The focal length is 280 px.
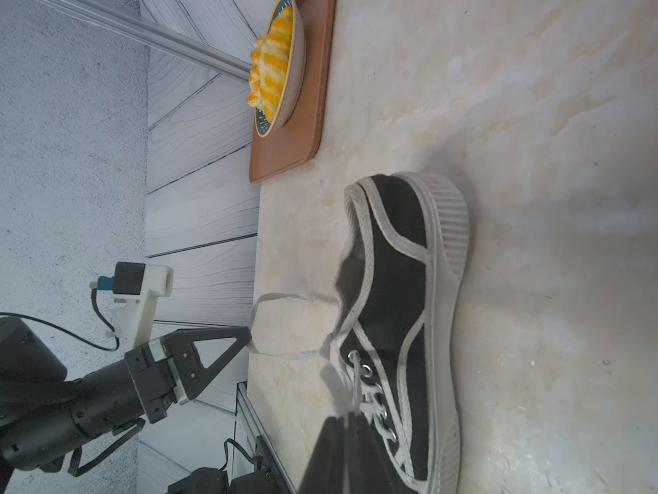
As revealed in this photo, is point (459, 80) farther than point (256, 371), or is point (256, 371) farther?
point (256, 371)

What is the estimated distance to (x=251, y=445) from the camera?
52.9 centimetres

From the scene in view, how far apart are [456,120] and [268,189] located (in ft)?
1.502

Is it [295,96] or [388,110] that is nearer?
[388,110]

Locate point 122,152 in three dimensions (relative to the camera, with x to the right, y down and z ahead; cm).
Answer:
(-43.3, -18.4, 62.5)

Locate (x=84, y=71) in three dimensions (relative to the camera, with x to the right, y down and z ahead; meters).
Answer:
(-0.477, -0.320, 0.595)

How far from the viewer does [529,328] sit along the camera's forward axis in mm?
145

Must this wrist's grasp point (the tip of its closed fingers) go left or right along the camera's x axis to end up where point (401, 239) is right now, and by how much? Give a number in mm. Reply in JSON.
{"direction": "right", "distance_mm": 36}

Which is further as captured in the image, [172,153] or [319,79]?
[172,153]

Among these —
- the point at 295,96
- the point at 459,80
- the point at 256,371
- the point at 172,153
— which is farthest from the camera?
the point at 172,153

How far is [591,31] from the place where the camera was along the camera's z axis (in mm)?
135

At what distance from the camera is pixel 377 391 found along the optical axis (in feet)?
0.580

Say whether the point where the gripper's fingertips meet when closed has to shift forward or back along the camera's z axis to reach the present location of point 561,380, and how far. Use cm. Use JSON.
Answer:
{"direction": "forward", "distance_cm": 3.8}

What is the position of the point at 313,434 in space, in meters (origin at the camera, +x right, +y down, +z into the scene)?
(-0.018, 0.230, 0.352)

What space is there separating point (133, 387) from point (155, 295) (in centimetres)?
7.9

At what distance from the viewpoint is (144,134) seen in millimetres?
638

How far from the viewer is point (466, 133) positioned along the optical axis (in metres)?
0.192

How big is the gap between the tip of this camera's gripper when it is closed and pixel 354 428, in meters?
0.013

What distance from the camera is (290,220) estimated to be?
1.564 feet

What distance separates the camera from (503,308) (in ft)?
0.522

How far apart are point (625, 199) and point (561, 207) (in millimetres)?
24

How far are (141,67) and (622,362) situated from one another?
33.11 inches

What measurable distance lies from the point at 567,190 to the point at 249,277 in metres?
0.675

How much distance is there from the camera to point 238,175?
0.680 meters

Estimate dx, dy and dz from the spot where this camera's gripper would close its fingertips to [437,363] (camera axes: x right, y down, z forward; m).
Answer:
(0.063, 0.013, 0.076)

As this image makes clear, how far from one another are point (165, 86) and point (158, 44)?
6.9 cm

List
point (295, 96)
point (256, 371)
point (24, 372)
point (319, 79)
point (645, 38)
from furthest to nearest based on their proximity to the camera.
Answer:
point (256, 371) → point (295, 96) → point (319, 79) → point (24, 372) → point (645, 38)
